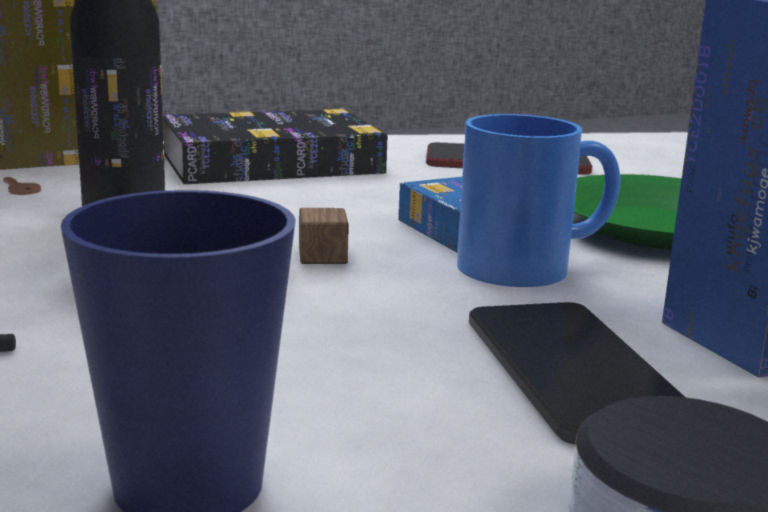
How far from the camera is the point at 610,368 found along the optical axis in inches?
18.95

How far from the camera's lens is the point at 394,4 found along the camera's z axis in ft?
13.775

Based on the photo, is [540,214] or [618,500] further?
[540,214]

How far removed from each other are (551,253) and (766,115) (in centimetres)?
16.8

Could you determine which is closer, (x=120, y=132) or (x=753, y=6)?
(x=753, y=6)

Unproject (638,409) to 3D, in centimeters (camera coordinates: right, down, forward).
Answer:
(9.8, 5.9, 38.3)

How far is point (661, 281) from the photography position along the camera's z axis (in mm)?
628

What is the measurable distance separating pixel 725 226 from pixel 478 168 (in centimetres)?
15.3

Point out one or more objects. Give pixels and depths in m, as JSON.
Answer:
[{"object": "cup", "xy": [182, 340], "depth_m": 0.325}, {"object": "phone", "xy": [566, 361], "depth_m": 0.487}]

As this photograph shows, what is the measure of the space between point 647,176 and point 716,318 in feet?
0.992

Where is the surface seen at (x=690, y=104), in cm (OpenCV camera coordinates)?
(156.0, -77.3, 505.5)

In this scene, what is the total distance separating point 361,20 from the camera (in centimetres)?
415.6

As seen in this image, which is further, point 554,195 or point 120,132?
point 120,132

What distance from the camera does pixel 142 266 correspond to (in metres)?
0.314

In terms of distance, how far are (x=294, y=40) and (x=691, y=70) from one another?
83.96 inches

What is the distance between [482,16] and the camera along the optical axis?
439.4 centimetres

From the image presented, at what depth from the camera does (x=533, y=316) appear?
541 millimetres

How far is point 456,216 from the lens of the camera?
0.660 metres
